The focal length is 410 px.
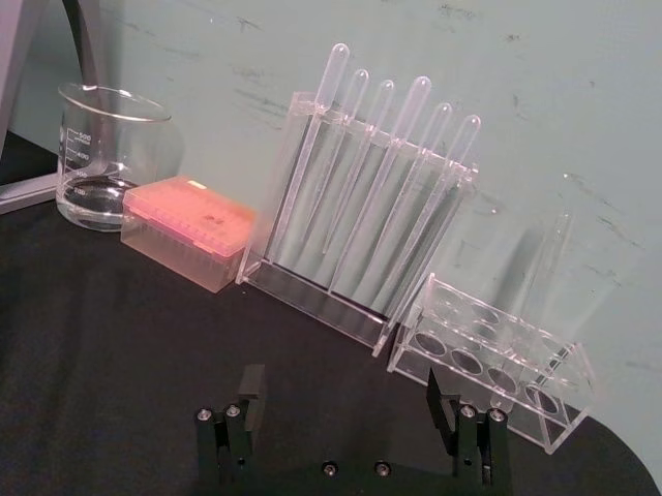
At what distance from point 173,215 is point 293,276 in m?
0.135

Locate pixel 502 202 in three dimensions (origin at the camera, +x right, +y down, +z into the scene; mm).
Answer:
(157, -42, 366)

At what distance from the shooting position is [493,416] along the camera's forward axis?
0.136m

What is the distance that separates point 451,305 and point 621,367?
17.9 cm

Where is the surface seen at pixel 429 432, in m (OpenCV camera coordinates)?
(0.080, 0.145, 0.318)

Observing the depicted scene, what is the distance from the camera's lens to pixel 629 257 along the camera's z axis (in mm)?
350

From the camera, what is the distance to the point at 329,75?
36.8 cm

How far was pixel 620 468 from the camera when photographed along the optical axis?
13.91 inches

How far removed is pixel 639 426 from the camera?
40.1 centimetres

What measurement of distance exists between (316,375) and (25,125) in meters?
0.474

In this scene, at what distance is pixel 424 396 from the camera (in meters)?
0.352

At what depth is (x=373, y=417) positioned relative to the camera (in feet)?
1.024

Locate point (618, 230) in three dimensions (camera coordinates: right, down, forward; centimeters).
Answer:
(24.8, -1.5, 34.5)

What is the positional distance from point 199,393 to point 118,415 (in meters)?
0.051

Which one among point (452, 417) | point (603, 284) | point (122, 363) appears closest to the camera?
point (452, 417)

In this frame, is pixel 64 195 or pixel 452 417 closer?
pixel 452 417

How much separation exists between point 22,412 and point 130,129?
0.768ft

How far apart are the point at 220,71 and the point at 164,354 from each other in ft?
0.900

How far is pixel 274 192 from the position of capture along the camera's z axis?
1.376 ft

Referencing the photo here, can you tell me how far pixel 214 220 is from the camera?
38.6cm

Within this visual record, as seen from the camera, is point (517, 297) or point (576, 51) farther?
point (517, 297)

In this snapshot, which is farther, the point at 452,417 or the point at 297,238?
the point at 297,238

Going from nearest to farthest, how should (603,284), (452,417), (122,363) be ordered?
(452,417) < (122,363) < (603,284)
